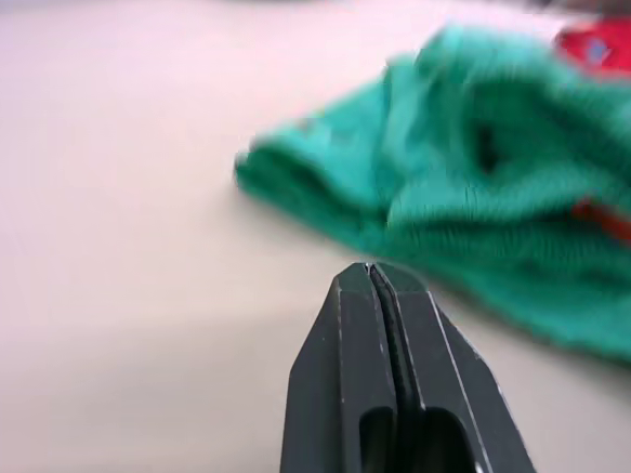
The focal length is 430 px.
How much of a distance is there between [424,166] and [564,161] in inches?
1.91

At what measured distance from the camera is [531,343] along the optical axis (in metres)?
0.137

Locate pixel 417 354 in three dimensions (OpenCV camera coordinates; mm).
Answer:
(15, 18, 63)

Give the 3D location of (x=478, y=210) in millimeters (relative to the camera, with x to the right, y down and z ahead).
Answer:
(53, -9, 138)

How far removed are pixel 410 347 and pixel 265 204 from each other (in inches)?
5.89

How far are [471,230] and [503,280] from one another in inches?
0.80

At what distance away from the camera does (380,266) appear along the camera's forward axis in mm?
85

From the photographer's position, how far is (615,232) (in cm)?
14.1

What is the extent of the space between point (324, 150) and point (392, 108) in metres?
0.049

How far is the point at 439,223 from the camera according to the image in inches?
5.70

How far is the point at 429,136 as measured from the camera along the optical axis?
0.590 feet

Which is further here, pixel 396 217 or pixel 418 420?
pixel 396 217

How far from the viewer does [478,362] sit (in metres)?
0.063

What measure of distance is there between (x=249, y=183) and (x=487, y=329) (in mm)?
125

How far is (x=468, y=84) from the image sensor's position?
0.161 m

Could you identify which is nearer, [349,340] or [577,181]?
[349,340]

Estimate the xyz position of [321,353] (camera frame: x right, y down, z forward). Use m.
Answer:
(0.001, 0.018, 0.065)

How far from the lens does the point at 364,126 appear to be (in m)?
0.201

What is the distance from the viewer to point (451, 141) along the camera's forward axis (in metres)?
0.170

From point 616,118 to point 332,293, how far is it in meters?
0.120
